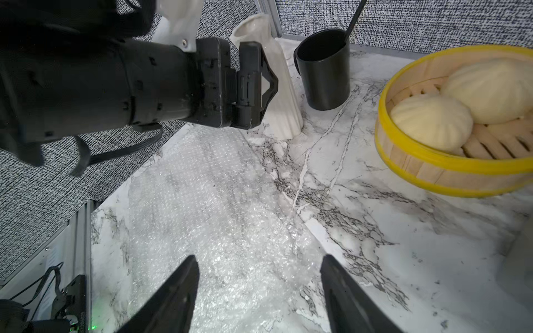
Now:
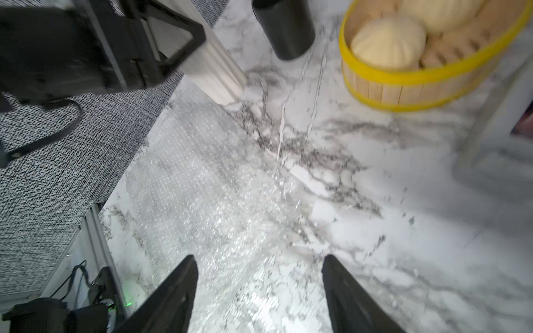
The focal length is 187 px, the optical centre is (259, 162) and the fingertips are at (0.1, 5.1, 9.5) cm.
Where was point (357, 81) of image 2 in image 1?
[392, 149]
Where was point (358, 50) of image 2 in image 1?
[400, 120]
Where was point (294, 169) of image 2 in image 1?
[310, 223]
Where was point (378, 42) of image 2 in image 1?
[424, 118]
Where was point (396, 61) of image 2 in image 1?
[440, 141]
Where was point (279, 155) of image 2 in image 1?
[296, 203]
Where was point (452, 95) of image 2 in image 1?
[496, 190]
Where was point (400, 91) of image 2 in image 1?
[442, 172]
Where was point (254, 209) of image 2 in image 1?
[259, 256]
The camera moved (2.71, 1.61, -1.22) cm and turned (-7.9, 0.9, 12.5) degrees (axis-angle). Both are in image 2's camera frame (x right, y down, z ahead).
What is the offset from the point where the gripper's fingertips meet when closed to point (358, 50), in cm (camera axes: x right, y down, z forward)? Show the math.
Same point in image 1: (400, 120)
Lens distortion: small
Corrected for the turn = (400, 120) rotated by (7.9, -0.9, -12.5) degrees = (387, 62)
Disparity in x = 387 - 358 = 29 px
Pixels from centre = 387 - 259 = 128 px
Depth = (focal length * move right - pixels from centre * move ahead) / disparity = (187 * 2.71 - 128 * (-1.22)) / 29 = (506.77 - (-156.16)) / 29 = 662.93 / 29 = 22.9 cm
Right of the camera ~ 12.1 cm
Down from the camera ~ -12.8 cm
Offset = (right, down, depth) - fingertips = (12.1, -12.8, 22.9) - (0.1, 5.1, 9.5) = (12.0, -17.9, 13.4) cm
If I closed now, would that point be between the fingertips? no
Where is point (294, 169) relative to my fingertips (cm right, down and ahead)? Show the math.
Same point in image 1: (310, 223)
Lens distortion: small
Corrected for the turn = (310, 223) rotated by (7.9, -0.9, -12.5) degrees = (314, 184)
Disparity in x = 314 - 294 = 20 px
Pixels from centre = 314 - 259 = 55 px
Depth = (focal length * move right - pixels from centre * move ahead) / disparity = (187 * 2.71 - 55 * (-1.22)) / 20 = (506.77 - (-67.1)) / 20 = 573.87 / 20 = 28.7 cm
Right of the camera = (x - centre x) * depth / focal length = (294 - 259) * 28.7 / 187 = 5.4 cm
Down from the camera = (y - centre y) * depth / focal length = (169 - 162) * 28.7 / 187 = 1.1 cm
Offset = (right, down, depth) - fingertips = (5.4, 1.1, 28.7) - (0.1, 5.1, 9.5) = (5.3, -4.0, 19.2) cm
If I closed now, would that point be between the fingertips? no
